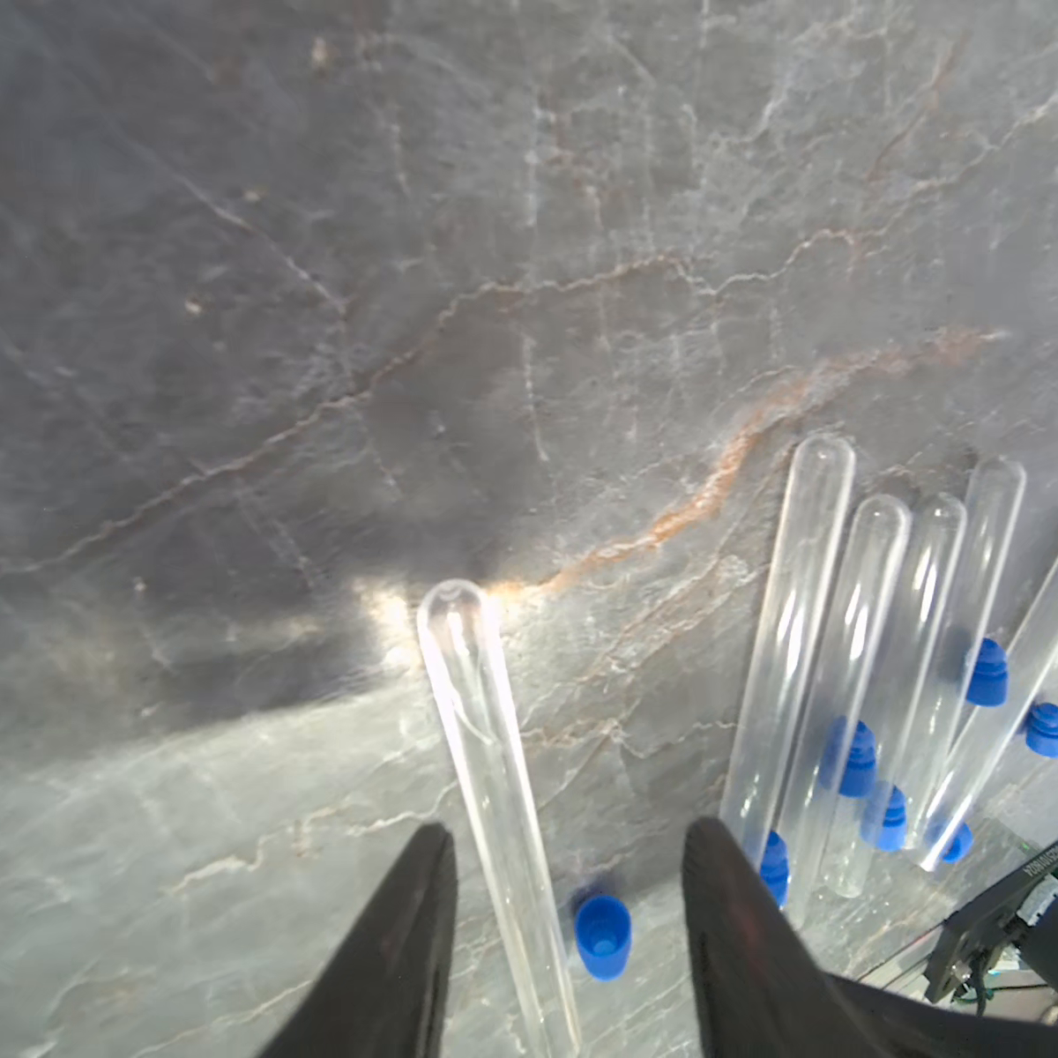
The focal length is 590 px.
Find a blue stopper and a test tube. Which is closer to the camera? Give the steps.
Blue stopper: at (600, 920), depth ≈ 16.2 cm
Test tube: at (459, 614), depth ≈ 11.3 cm
Comparison: 11.3 < 16.2
Closer to the camera: test tube
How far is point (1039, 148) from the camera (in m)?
0.141
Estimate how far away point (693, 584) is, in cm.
14.0
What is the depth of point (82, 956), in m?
0.103
